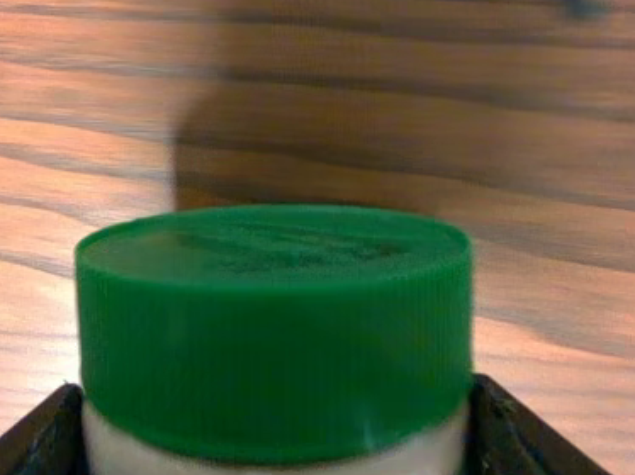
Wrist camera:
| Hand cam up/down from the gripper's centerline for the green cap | Up. |
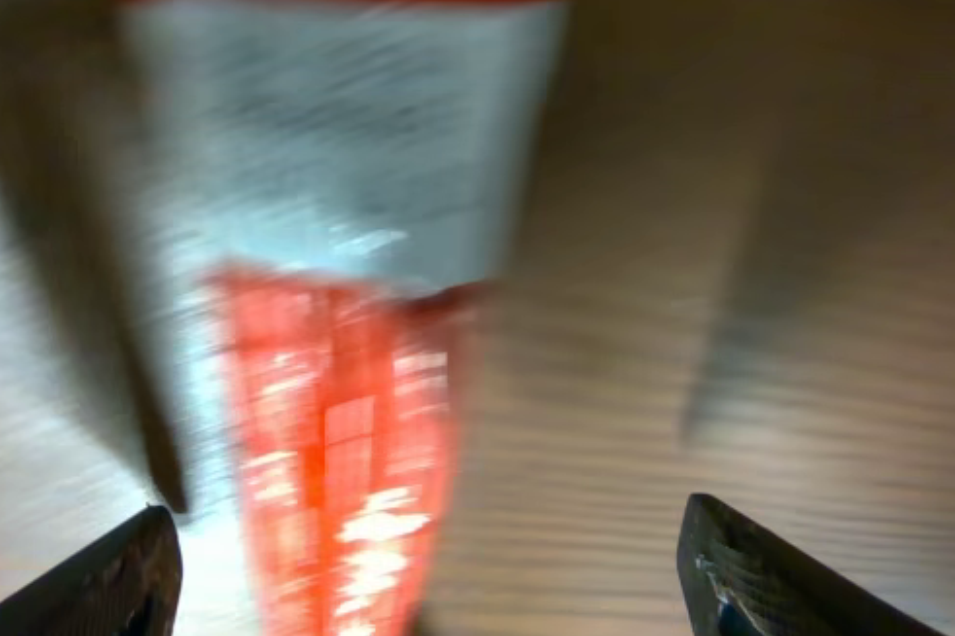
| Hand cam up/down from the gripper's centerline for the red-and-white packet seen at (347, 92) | Up. |
